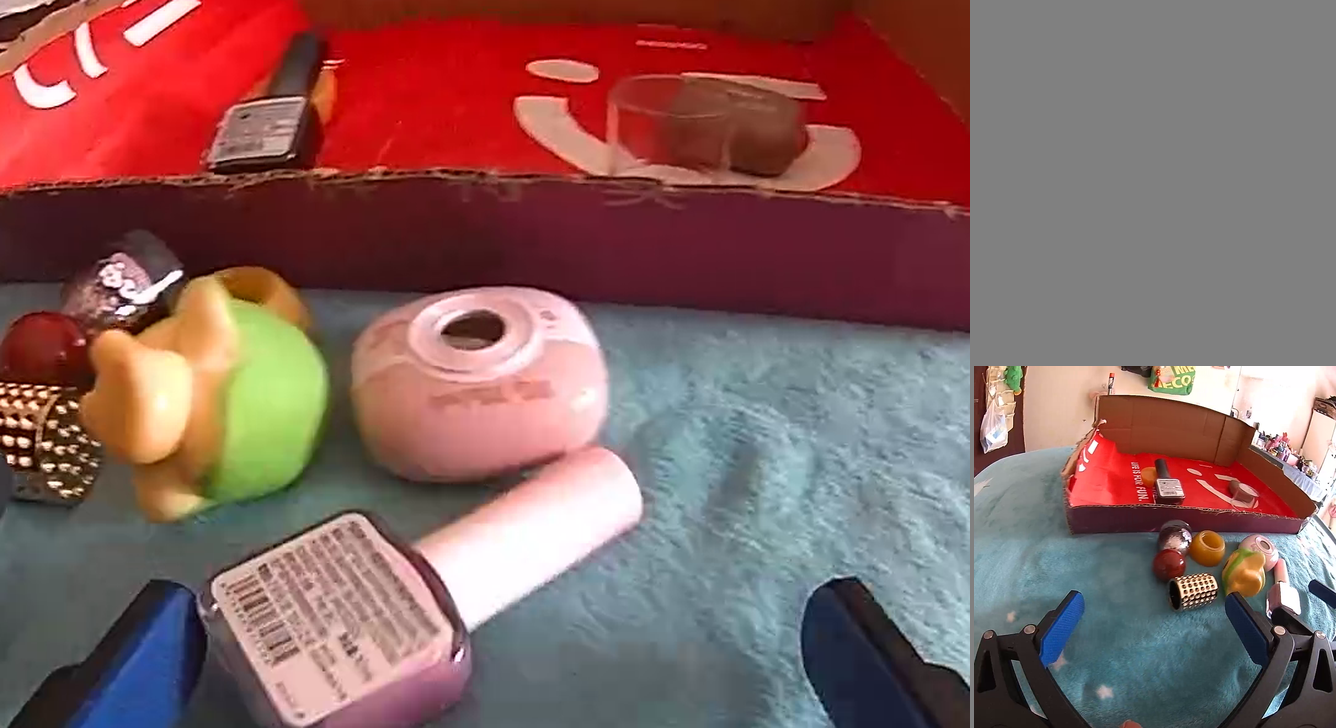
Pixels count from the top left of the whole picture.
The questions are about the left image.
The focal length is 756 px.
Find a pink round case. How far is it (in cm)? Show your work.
Pixel: (482, 381)
Opposite edges: (352, 406), (605, 362)
Size in the image = √((605 - 352)² + (406 - 362)²) = 257 px
Physical size ≈ 4.9 cm
Distance = focal length × physical size / size in the image = 756 × 4.9 / 257 = 14.4 cm
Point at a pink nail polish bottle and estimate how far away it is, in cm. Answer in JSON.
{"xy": [377, 615], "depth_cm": 10.1}
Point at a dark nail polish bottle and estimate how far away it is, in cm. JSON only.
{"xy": [272, 109], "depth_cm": 22.8}
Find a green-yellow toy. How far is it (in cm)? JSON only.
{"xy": [223, 399], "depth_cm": 12.4}
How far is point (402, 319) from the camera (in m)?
0.15
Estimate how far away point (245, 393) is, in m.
0.13
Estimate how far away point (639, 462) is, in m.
0.15
